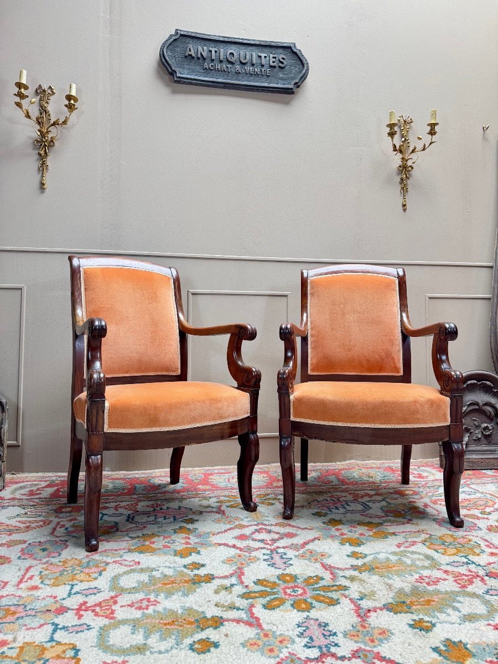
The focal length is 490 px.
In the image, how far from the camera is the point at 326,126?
112 inches

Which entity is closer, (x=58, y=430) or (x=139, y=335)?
(x=139, y=335)

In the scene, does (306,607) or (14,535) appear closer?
(306,607)

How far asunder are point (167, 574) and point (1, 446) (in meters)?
1.28

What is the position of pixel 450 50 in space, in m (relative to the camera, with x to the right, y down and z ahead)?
(1.24, -1.74, 3.00)

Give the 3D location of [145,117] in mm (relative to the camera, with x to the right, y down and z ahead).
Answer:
(-570, -1177, 2672)

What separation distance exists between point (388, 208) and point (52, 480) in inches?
93.3

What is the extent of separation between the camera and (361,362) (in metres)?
2.32

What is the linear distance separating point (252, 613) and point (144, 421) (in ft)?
2.21

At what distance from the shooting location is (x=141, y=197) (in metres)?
2.65

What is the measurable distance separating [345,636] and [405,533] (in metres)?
0.72

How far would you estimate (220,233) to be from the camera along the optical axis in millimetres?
2730

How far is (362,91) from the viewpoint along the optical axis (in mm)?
2896

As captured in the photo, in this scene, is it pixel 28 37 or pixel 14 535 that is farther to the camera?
pixel 28 37

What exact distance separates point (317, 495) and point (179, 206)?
1.67 metres

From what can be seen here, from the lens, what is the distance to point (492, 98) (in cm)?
302

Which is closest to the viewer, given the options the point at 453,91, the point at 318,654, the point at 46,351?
the point at 318,654

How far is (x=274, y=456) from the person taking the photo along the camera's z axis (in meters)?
2.73

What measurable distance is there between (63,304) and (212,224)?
2.98 feet

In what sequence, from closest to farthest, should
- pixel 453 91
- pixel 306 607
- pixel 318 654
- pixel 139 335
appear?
pixel 318 654 → pixel 306 607 → pixel 139 335 → pixel 453 91

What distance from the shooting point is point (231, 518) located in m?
1.87

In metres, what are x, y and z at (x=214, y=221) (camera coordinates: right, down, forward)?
(-0.19, -0.62, 2.73)

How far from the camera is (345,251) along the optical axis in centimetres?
285
